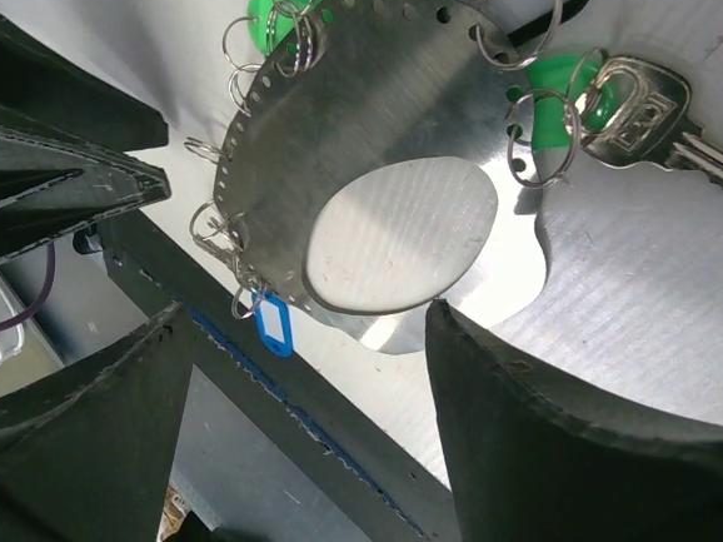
With zero at the image's left edge, would a horizontal ruler reading at the small silver key near (649, 134) exceed one at the blue tag near (270, 313)?
Answer: Yes.
A person stands across from the camera looking straight at it. To that person, is the blue tag near (270, 313) on the right or left side of the green tag near (549, 71)?
Answer: Right.
Suppose the gripper grabbed at its current spot and missed the green tag near (549, 71); from the camera's view, was the green tag near (549, 71) to the left or right of the miss?
Answer: Right.
Suppose both were swapped for identical balls at the same spots. Which ball would appear larger, the blue tag near (270, 313) or the green tag near (549, 71)?
Answer: The green tag.
Which direction, right or left, would you tug the small silver key near (649, 134) to get it nearer the middle of the image?
Answer: Left.
With a depth crop keeping only points farther than some threshold, which of the green tag near (549, 71) or the blue tag near (270, 313) could be kept while the other is removed?
Answer: The blue tag.
